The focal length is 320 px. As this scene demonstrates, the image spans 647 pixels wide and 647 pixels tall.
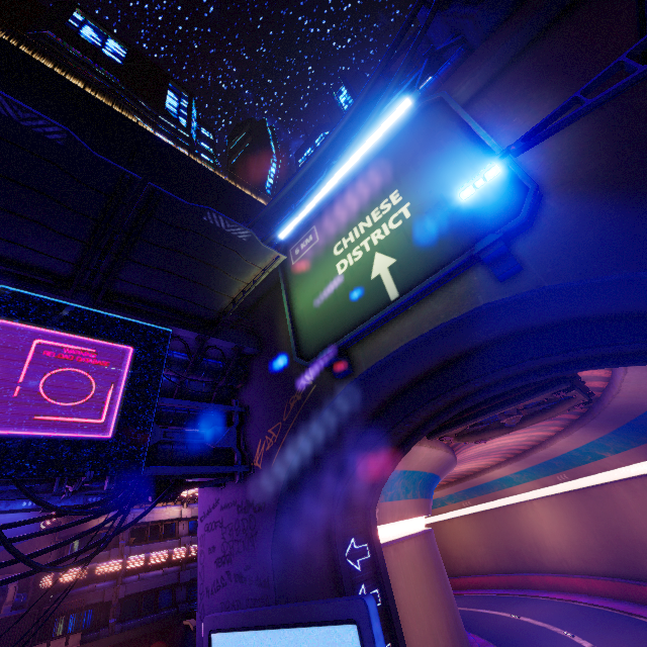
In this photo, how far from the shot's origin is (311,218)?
12.2 metres

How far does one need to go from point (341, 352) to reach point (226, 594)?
9.04m

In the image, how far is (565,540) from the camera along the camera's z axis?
3061 centimetres

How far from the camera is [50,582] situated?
76.9 ft

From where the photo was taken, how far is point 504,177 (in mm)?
7254

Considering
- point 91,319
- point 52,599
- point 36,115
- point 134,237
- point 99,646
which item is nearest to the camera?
point 36,115

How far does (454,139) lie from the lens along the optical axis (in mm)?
8562

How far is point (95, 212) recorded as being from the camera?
25.7 feet

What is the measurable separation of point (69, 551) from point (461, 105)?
37896mm

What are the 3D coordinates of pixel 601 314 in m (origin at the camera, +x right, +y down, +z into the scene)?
(6.55, -0.20, 7.63)

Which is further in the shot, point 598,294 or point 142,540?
point 142,540

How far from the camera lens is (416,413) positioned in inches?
424

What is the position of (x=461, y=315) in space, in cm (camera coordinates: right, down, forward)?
(331, -18, 775)

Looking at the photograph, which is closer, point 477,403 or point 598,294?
point 598,294

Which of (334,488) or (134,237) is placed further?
(334,488)

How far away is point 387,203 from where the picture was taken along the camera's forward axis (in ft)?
31.7

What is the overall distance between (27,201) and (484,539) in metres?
51.5

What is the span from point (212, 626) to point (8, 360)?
7.96 m

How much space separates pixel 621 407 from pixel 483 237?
50.6ft

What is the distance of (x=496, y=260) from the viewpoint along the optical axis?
7.06m

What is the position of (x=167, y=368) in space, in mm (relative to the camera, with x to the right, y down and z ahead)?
(-5137, 1480, 10641)

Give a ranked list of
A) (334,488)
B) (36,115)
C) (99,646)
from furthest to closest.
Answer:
(99,646) > (334,488) > (36,115)

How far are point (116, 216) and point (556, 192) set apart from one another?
10.2 m
